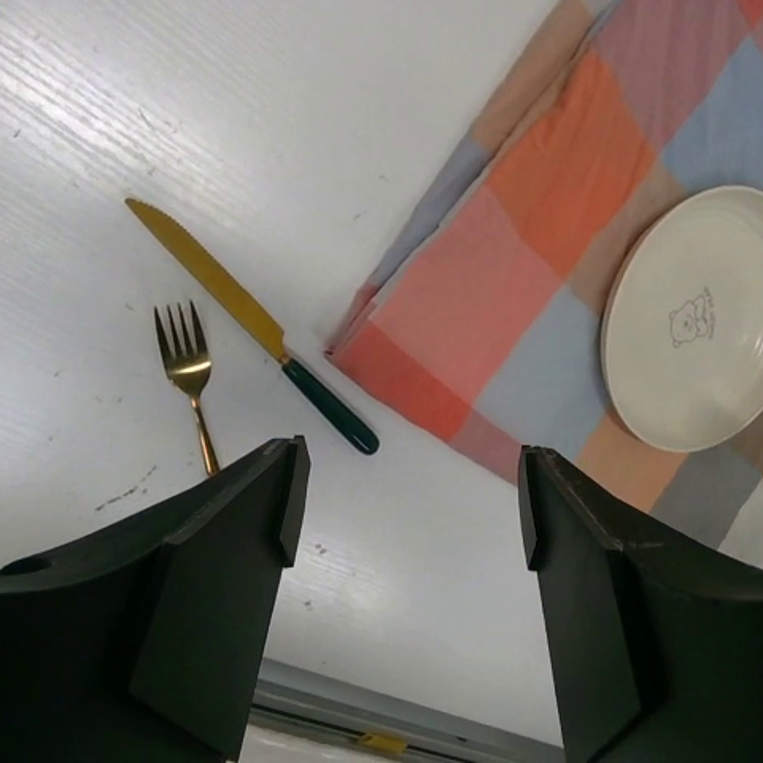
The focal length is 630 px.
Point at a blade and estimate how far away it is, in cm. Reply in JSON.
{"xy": [202, 266], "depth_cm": 32.9}
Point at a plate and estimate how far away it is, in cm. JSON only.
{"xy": [711, 294], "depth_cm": 47.3}
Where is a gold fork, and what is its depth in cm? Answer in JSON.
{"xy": [188, 364], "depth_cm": 33.8}
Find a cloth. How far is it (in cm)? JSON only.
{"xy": [636, 104], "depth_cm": 39.1}
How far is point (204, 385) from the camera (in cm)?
34.6
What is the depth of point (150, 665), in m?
0.075
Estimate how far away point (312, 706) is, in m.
0.441
